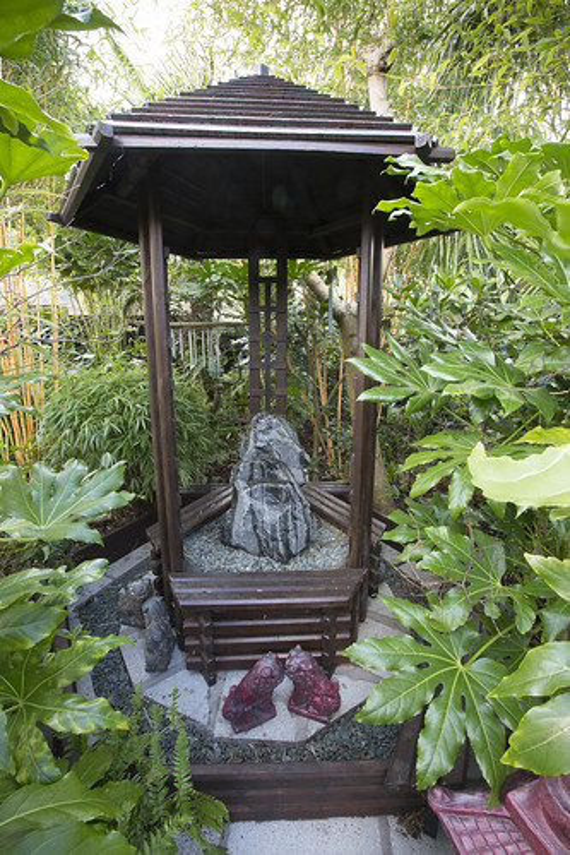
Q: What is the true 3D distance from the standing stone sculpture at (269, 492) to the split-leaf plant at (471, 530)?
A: 1500 millimetres.
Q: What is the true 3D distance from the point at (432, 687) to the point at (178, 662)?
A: 1450 millimetres.
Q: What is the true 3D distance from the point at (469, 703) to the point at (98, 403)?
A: 2745 millimetres.
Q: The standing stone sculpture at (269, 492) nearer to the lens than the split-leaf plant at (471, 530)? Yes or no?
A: No.
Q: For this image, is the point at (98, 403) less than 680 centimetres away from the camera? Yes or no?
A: Yes.
